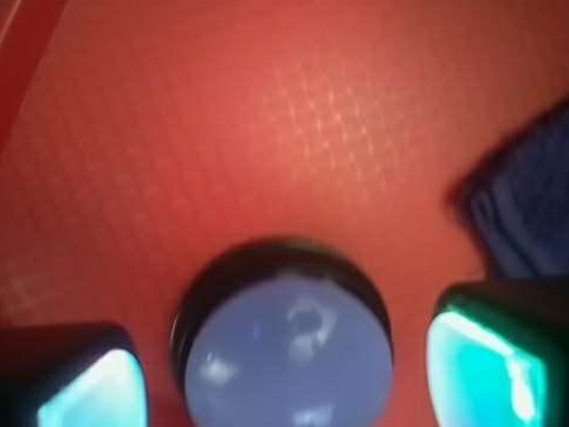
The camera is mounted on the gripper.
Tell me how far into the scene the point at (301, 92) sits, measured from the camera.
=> Around 148 mm.
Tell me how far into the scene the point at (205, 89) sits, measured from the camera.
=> Around 144 mm.
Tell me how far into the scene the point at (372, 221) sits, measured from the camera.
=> Around 156 mm.
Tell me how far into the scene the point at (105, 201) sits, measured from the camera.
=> Around 144 mm.
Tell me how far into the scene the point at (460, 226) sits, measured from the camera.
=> Around 159 mm.
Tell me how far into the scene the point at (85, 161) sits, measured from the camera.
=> Around 142 mm.
